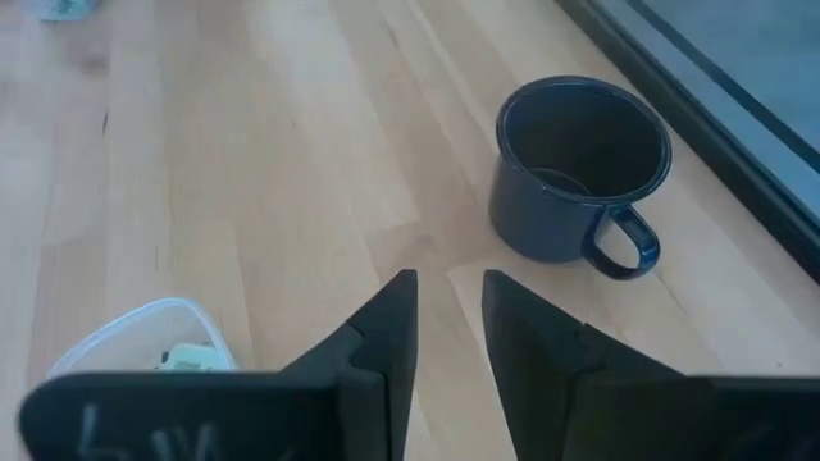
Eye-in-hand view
(1) Please report the left/right offset of the black mug at (x=584, y=159) from the gripper. Use millimetres.
Solution: right: 118 mm
(2) How far ahead along the tool axis is the black mug at (x=584, y=159) from the TCP in millimetres?
Solution: 213 mm
